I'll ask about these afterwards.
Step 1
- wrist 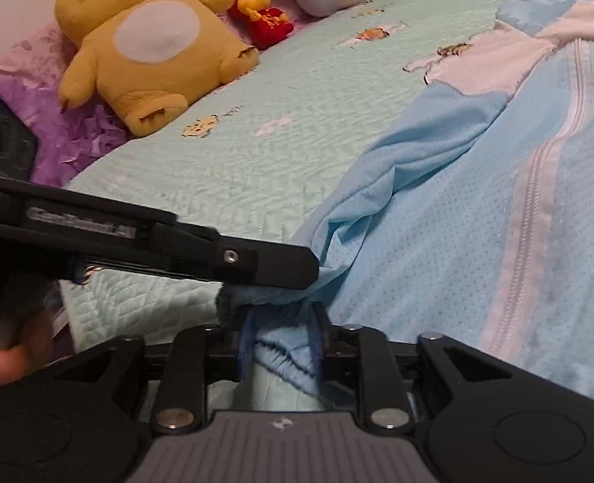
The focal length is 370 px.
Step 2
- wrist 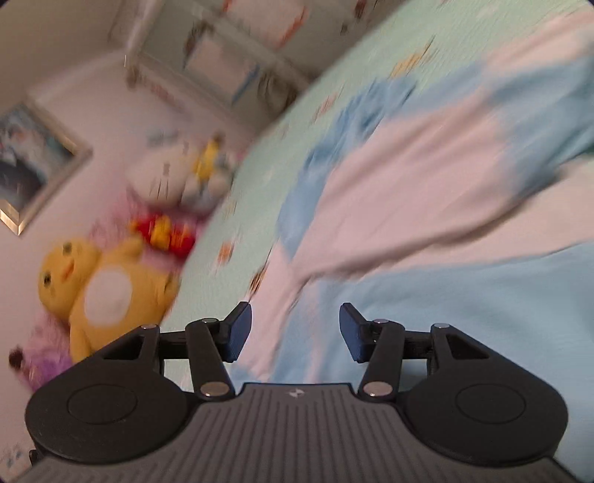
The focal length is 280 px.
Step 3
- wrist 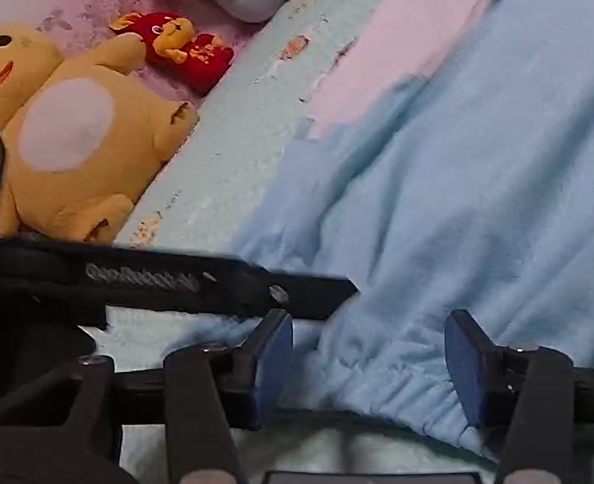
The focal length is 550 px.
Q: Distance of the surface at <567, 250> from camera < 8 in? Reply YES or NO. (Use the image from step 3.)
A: YES.
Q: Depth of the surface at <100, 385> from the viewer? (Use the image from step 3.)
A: 3.2 in.
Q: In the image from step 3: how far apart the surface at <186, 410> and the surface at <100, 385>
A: 0.6 in.
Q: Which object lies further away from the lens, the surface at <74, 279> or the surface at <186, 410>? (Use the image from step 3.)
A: The surface at <74, 279>.
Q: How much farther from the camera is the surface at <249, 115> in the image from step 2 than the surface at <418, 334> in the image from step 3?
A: 81.7 in.
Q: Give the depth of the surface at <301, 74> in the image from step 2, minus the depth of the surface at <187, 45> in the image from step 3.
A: 20.7 in.
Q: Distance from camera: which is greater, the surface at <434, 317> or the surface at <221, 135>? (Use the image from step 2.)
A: The surface at <221, 135>.
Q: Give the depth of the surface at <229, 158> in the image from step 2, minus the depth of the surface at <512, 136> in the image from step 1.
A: 46.8 in.
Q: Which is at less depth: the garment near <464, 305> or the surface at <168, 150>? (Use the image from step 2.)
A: The garment near <464, 305>.
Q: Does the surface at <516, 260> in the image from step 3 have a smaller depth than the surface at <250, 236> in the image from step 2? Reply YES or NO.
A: YES.
